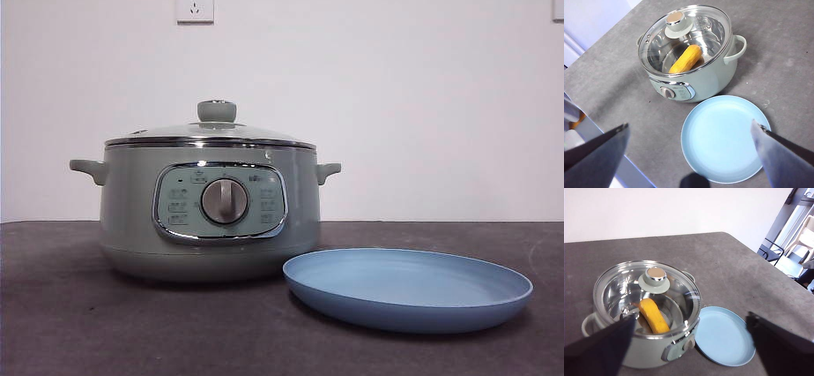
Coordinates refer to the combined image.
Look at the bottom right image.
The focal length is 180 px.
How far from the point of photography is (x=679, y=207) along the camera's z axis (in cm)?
88.6

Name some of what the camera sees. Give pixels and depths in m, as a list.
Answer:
- knob (654, 278): 0.373 m

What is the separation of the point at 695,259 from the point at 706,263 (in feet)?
0.178

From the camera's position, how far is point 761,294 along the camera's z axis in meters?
0.763

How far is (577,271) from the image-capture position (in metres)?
0.594

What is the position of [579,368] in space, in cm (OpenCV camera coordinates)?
(-4.8, 3.6, 7.5)

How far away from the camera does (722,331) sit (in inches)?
21.49

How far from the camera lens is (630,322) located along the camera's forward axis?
0.390 feet

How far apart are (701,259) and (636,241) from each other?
31.3cm

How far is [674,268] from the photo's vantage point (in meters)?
0.512

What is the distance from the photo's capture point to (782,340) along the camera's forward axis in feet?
0.298

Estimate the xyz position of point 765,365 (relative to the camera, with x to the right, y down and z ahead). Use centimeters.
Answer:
(4.5, 5.1, 10.9)

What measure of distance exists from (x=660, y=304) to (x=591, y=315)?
19.5cm

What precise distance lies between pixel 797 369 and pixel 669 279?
1.445ft

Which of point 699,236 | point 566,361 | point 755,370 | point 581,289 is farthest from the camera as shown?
point 699,236

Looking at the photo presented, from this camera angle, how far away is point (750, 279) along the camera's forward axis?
2.737ft

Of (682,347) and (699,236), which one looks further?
(699,236)

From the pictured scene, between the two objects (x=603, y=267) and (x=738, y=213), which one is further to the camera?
(x=738, y=213)
